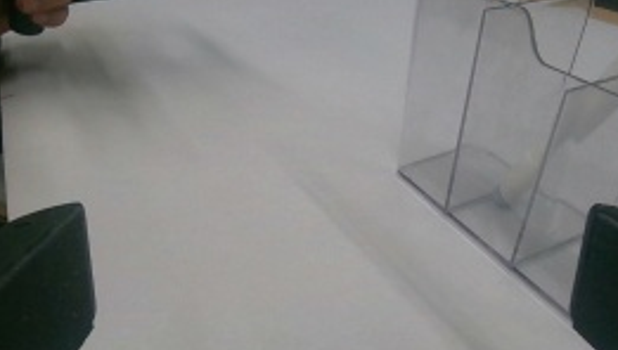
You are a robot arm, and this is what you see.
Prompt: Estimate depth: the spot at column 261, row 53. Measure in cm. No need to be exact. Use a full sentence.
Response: The spot at column 261, row 53 sits 42 centimeters from the camera.

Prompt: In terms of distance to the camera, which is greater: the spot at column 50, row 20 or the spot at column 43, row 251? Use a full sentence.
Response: Depth comparison of the spot at column 50, row 20 and the spot at column 43, row 251: the farther is the spot at column 50, row 20.

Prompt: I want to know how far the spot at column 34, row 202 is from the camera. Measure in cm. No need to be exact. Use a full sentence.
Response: Along the camera's viewing axis, the spot at column 34, row 202 is 25 centimeters out.

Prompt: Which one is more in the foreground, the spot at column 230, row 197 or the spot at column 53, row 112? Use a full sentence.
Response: Between the spot at column 53, row 112 and the spot at column 230, row 197, the nearer to the camera turns out to be the spot at column 230, row 197.

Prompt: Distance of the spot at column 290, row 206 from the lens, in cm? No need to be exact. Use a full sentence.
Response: The camera is separated from the spot at column 290, row 206 by 25 centimeters.

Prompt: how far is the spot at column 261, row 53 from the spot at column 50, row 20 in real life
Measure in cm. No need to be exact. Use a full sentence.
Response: Going straight from the spot at column 50, row 20 to the spot at column 261, row 53 covers 16 centimeters.

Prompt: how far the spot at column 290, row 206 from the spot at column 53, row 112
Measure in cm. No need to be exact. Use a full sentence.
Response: The distance separating the spot at column 290, row 206 and the spot at column 53, row 112 is roughly 18 centimeters.

